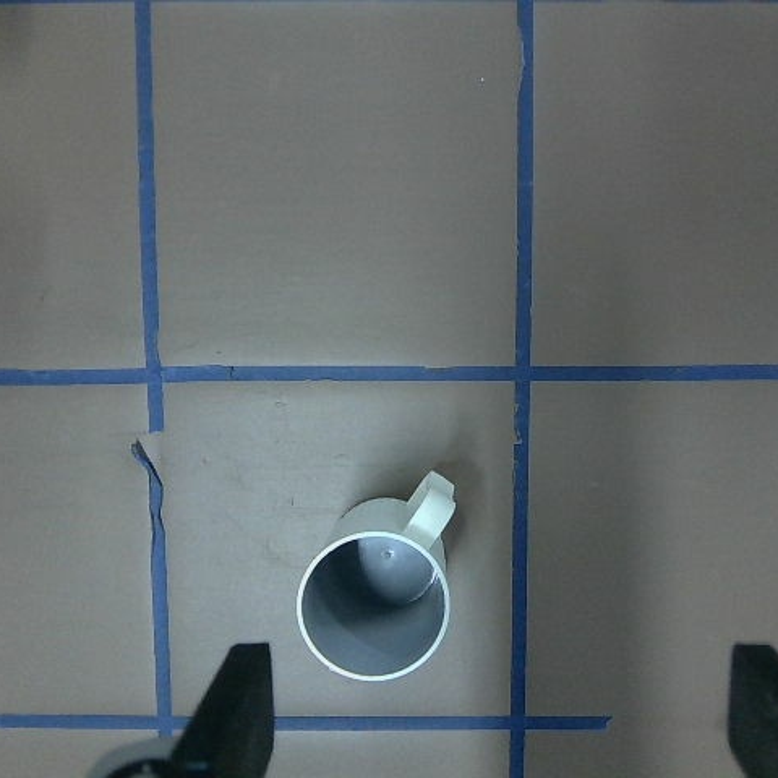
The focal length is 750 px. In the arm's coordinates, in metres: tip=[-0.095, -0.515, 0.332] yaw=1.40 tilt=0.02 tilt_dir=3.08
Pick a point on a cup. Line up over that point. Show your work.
Cup: pixel (373, 600)
Going straight down, the gripper lands at: (458, 437)
Error right in the picture ≈ -0.057 m
Error up in the picture ≈ -0.108 m
Picture right, in the arm's axes = (cos(yaw), sin(yaw)) = (cos(1.40), sin(1.40)) = (0.170, 0.985)
Picture up, in the arm's axes = (-sin(yaw), cos(yaw)) = (-0.985, 0.170)
Move = error right × picture right + error up × picture up = -0.057 × (0.170, 0.985) + (-0.108) × (-0.985, 0.170) = (0.097, -0.075) m
Goal = tip + move = (-0.095, -0.515) + (0.097, -0.075) = (0.002, -0.590) m
Length of the move = √(0.097² + (-0.075)²) = 0.123 m
Lined up before the move (within 0.02 m)? 0.123 ≥ 0.02, so no
